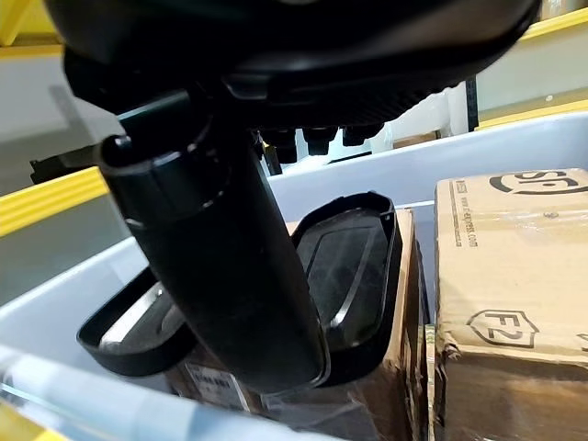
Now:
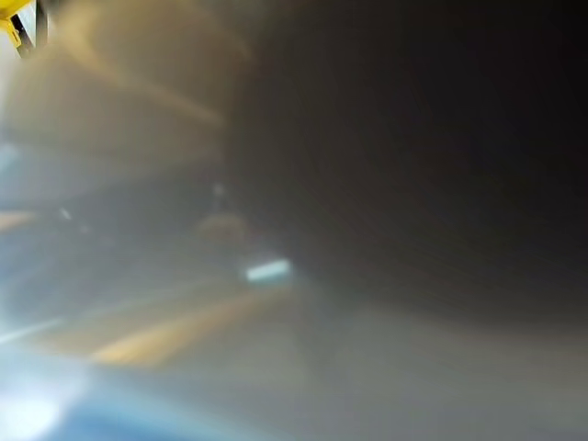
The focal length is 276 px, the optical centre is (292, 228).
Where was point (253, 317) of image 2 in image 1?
out of view
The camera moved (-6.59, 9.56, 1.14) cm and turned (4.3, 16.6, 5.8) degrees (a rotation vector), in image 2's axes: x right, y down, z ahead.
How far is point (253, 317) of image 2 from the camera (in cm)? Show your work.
Match in image 1: out of view, so can't triangulate
Depth by eye ≈ 7.8 cm
